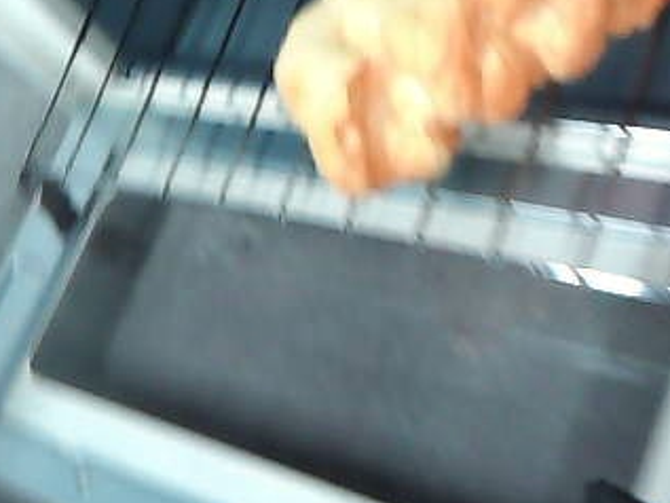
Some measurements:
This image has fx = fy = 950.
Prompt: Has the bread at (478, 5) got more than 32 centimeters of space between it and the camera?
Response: no

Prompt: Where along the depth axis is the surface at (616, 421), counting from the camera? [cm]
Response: 32.0 centimeters

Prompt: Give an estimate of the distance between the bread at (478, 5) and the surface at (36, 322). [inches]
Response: 8.9 inches

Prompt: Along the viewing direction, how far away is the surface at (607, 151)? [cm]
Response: 30.6 centimeters

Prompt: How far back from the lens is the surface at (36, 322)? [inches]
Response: 14.9 inches

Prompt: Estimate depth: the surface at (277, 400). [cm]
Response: 36.2 centimeters

